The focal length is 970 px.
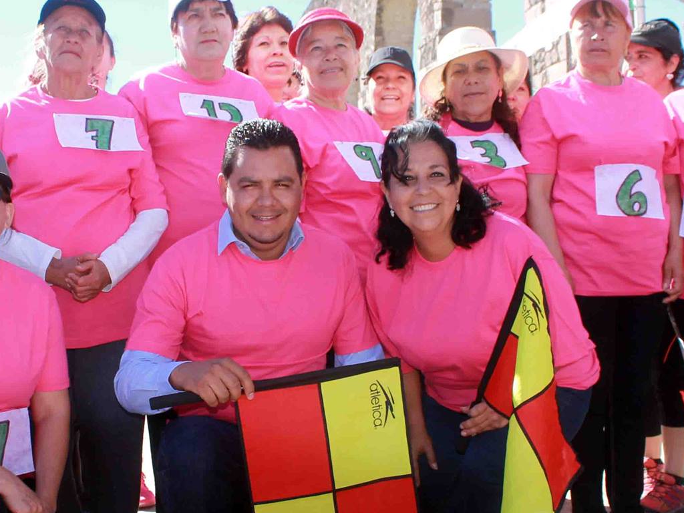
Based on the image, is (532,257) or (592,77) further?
(592,77)

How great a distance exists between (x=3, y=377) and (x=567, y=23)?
3772mm

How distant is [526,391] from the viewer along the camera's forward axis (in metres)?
2.70

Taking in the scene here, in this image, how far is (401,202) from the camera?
289cm

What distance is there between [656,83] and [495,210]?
1783mm

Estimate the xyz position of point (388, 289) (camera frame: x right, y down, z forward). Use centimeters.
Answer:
(14, 10, 302)

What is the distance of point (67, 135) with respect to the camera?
307 centimetres

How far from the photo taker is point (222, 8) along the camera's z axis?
3533 mm

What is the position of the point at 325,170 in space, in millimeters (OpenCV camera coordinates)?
(-60, -298, 3404)

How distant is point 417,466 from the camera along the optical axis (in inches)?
115

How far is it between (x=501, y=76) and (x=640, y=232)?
77cm

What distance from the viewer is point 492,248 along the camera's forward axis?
9.51 ft

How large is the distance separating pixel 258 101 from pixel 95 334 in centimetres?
109

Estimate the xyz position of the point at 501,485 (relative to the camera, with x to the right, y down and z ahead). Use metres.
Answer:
(0.44, 0.63, 2.68)

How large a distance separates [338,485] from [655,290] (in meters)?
1.43

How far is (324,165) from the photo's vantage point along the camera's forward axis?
3.41m

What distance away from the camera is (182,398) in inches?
101

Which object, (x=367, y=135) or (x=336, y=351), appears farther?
(x=367, y=135)

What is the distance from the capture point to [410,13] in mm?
17144

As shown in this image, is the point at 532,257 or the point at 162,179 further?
the point at 162,179

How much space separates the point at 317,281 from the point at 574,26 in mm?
1419
